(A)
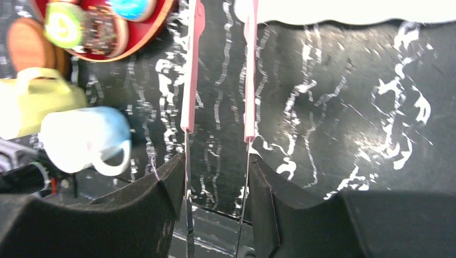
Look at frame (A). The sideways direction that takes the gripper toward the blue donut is left.
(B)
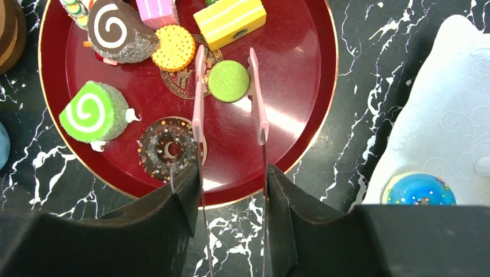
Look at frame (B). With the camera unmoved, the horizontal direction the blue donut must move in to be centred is left.
